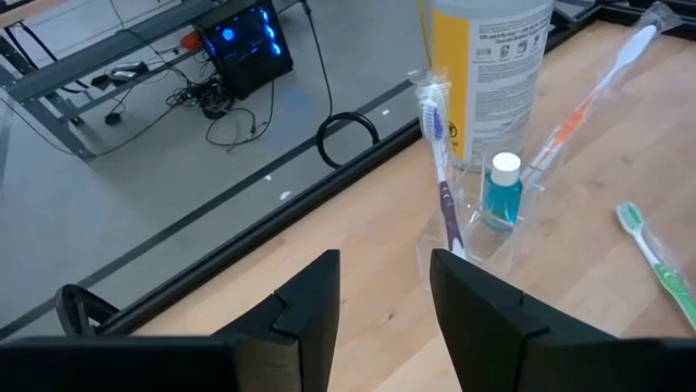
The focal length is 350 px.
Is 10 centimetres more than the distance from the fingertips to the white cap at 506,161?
nope
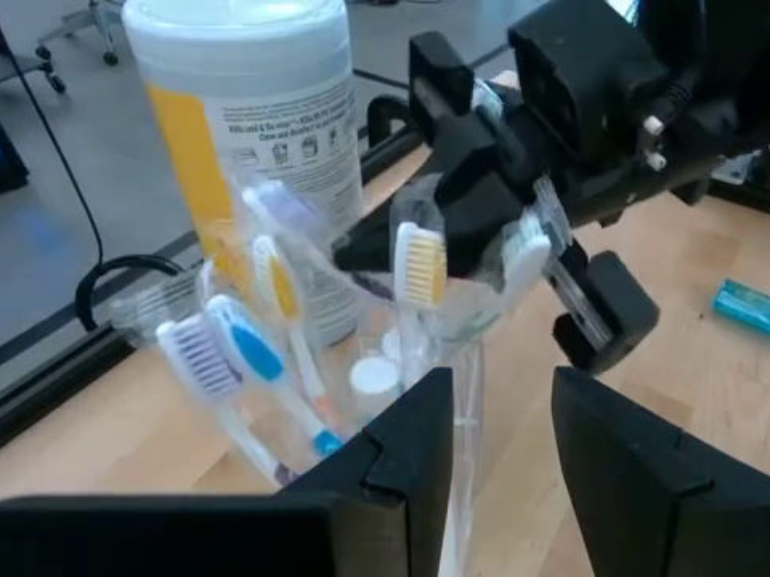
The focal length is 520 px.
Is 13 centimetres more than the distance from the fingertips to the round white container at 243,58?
nope
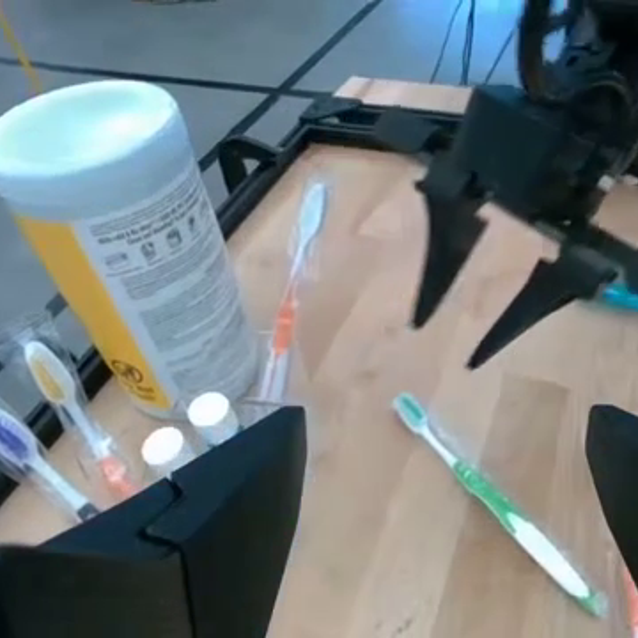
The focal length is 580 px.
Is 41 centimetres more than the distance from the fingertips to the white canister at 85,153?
yep
